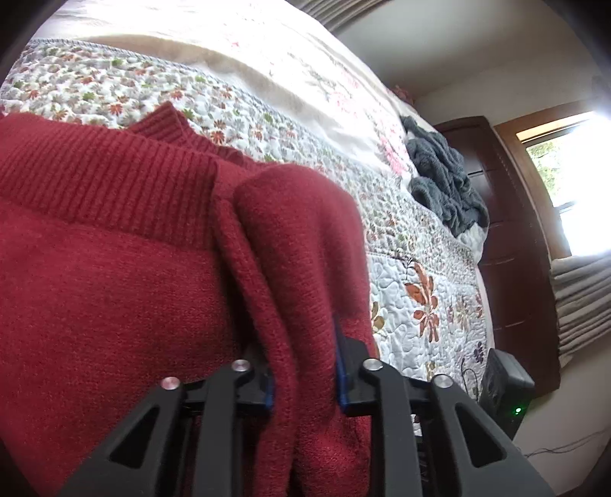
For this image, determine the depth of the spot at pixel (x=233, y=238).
10.4 centimetres.
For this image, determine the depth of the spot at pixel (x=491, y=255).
92.9 centimetres.
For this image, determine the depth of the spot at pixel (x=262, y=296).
9.5 centimetres.
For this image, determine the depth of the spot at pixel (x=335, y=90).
43.7 centimetres.
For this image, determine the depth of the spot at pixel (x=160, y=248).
10.9 centimetres.
